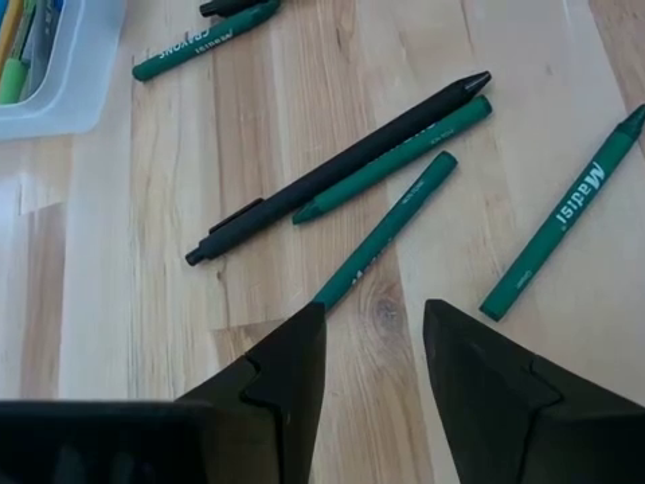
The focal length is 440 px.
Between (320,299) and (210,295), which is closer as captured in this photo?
(320,299)

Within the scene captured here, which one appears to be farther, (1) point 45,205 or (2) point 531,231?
(1) point 45,205

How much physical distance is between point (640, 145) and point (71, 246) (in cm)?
25.7

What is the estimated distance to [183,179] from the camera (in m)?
0.214

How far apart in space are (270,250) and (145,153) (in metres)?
0.095

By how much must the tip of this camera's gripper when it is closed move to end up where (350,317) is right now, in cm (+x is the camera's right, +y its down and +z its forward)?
(-0.3, 0.9, 5.7)

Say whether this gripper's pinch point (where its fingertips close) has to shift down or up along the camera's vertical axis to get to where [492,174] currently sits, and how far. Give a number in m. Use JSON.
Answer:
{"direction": "up", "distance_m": 0.045}

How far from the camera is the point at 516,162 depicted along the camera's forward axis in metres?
0.156

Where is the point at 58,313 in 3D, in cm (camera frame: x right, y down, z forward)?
(-13.4, 3.7, 22.4)

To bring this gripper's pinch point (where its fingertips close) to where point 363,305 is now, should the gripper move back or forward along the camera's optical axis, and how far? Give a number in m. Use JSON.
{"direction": "forward", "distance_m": 0.056}

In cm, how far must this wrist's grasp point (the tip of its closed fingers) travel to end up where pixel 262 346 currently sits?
3.9

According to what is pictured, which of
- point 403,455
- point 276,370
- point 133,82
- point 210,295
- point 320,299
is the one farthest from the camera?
point 133,82

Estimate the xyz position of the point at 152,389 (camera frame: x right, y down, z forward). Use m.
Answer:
(-0.074, 0.064, 0.192)

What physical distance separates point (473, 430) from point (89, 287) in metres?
0.204

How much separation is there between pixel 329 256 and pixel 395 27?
10.4cm

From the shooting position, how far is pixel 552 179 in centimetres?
15.0

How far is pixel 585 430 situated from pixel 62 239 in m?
0.253

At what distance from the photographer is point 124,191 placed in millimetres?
227

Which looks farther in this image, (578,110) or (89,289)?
(89,289)

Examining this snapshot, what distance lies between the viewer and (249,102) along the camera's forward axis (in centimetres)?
21.0

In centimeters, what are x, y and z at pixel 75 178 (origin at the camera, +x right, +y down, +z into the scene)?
(-13.6, -3.5, 24.3)

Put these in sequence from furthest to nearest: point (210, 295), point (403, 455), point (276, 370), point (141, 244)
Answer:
1. point (141, 244)
2. point (210, 295)
3. point (403, 455)
4. point (276, 370)

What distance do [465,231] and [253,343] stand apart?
0.095 metres

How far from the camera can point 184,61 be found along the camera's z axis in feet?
0.763

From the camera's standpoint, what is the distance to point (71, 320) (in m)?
0.219

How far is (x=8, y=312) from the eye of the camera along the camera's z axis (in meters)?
0.238

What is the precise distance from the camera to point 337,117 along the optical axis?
0.622ft
